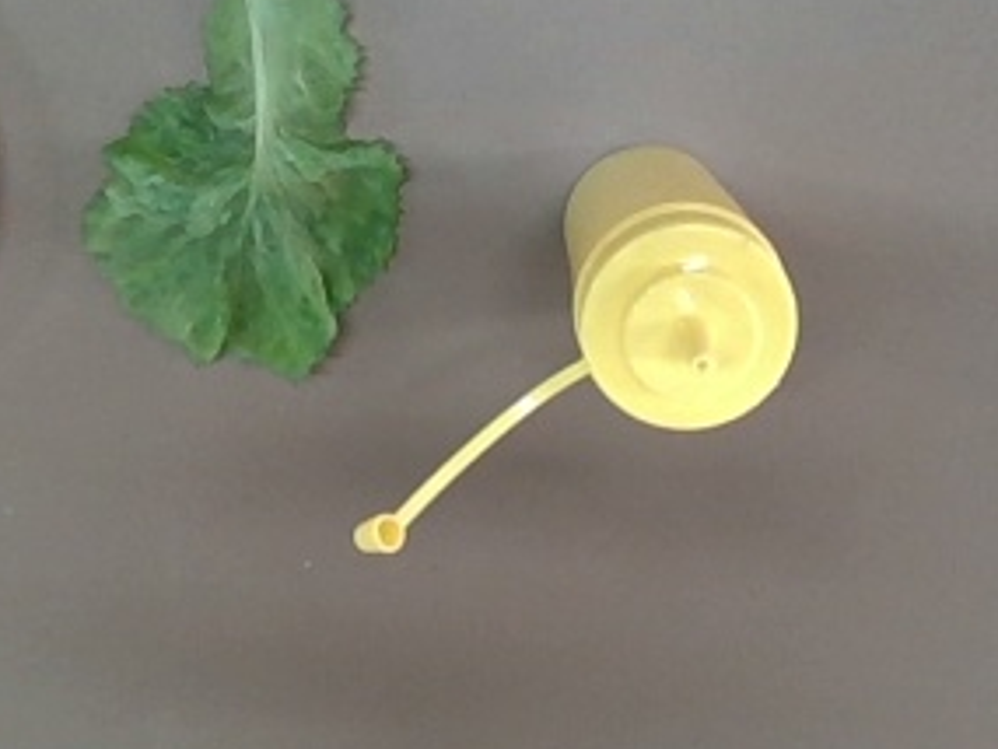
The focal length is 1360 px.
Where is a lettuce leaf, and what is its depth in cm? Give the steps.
Position in the image: (246, 194)
Endpoints: (165, 338), (353, 35)
Size in the image = √((353 − 165)² + (338 − 35)²) = 357 px
Real size ≈ 14.3 cm
Distance from the camera = focal length × real size ÷ size in the image = 1360 × 14.3 ÷ 357 = 54.5 cm
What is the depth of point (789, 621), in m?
0.583
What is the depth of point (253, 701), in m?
0.603
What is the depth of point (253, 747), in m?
0.609
